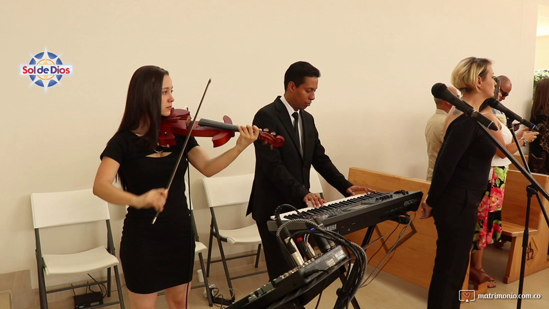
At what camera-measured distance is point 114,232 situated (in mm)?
3518

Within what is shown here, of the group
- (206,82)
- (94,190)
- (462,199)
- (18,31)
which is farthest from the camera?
(206,82)

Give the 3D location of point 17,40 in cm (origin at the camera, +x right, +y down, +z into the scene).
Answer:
(-178, -78, 309)

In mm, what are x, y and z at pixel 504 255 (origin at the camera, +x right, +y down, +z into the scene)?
(2166, 956, 4219)

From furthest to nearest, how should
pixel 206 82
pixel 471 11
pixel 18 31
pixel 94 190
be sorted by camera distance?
1. pixel 471 11
2. pixel 206 82
3. pixel 18 31
4. pixel 94 190

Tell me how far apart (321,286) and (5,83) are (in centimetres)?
286

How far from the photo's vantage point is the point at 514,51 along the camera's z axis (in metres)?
5.68

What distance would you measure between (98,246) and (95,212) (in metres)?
0.33

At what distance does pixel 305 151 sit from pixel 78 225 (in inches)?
75.9

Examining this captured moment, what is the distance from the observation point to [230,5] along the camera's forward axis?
3.77 meters

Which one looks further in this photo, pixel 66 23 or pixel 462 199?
pixel 66 23

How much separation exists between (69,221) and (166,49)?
1489mm

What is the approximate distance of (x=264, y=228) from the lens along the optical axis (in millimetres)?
2424

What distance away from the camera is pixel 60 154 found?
3.29m

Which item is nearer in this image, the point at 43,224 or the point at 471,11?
the point at 43,224

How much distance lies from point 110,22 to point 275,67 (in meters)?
1.42

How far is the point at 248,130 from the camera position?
6.58 feet

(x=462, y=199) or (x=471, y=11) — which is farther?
(x=471, y=11)

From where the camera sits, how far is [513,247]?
359 centimetres

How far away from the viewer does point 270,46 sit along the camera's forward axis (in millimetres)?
3982

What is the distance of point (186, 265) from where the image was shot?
2059 millimetres

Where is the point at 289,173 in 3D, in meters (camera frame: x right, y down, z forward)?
(0.08, 0.10, 2.42)

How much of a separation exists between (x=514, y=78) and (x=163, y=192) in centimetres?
545
